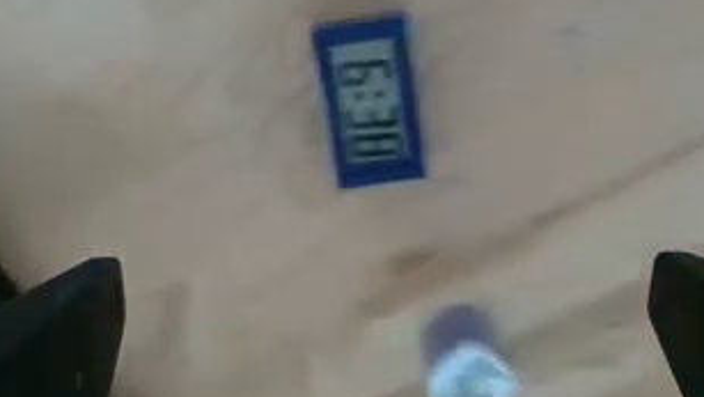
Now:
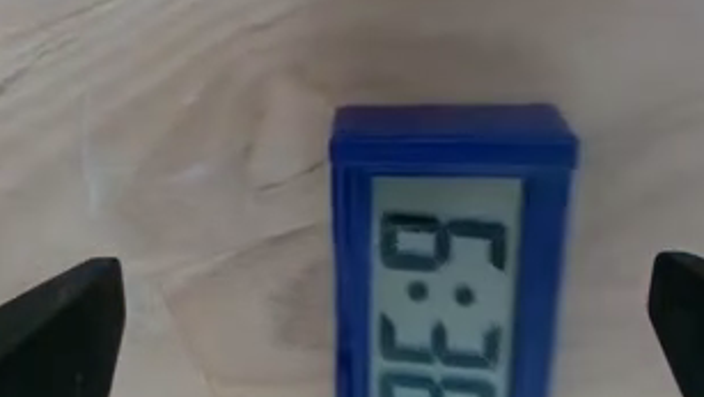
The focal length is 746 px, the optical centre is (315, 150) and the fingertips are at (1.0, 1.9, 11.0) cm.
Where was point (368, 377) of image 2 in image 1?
[344, 140]
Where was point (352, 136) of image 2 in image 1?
[319, 31]
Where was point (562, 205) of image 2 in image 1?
[407, 46]
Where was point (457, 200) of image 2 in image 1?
[367, 52]
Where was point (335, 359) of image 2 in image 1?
[329, 133]
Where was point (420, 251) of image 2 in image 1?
[356, 77]
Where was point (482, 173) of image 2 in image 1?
[375, 39]
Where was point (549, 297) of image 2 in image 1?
[411, 89]
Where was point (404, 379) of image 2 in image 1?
[360, 138]
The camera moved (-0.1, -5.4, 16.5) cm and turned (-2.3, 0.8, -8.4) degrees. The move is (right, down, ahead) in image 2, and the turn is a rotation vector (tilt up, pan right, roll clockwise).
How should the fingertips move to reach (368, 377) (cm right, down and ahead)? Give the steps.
Same point in image 1: (344, 140)
Lens distortion: small
Corrected for the turn = (344, 140) rotated by (2.3, -0.8, 8.4) degrees = (337, 114)
Shift in y = 114 − 377 = -263 px
Pixels from centre = 114 − 150 = -36 px
Depth = (focal length × move down − pixels from centre × move ahead) / shift = (746 × (-5.4) − (-36) × 16.5) / (-263) = (-4028.4 − (-594)) / (-263) = -3434.4 / (-263) = 13.1 cm
Right of the camera = (x − centre x) × depth / focal length = (368 − 315) × 13.1 / 746 = 0.9 cm
Down from the camera = (y − centre y) × depth / focal length = (377 − 150) × 13.1 / 746 = 4.0 cm
Offset = (right, down, depth) − fingertips = (0.9, 4.0, 13.1) − (1.0, 1.9, 11.0) = (-0.1, 2.1, 2.1) cm
Would closing now pinch that exact spot? no
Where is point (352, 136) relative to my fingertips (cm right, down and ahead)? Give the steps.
Same point in image 1: (319, 31)
Lens distortion: small
Corrected for the turn = (319, 31) rotated by (2.3, -0.8, 8.4) degrees = (328, 1)
Shift in y = 1 − 136 = -135 px
Pixels from centre = 1 − 150 = -149 px
Depth = (focal length × move down − pixels from centre × move ahead) / shift = (746 × (-5.4) − (-149) × 16.5) / (-135) = (-4028.4 − (-2458.5)) / (-135) = -1569.9 / (-135) = 11.6 cm
Right of the camera = (x − centre x) × depth / focal length = (352 − 315) × 11.6 / 746 = 0.6 cm
Down from the camera = (y − centre y) × depth / focal length = (136 − 150) × 11.6 / 746 = -0.2 cm
Offset = (right, down, depth) − fingertips = (0.6, -0.2, 11.6) − (1.0, 1.9, 11.0) = (-0.4, -2.1, 0.6) cm
Would closing now pinch that exact spot? maybe
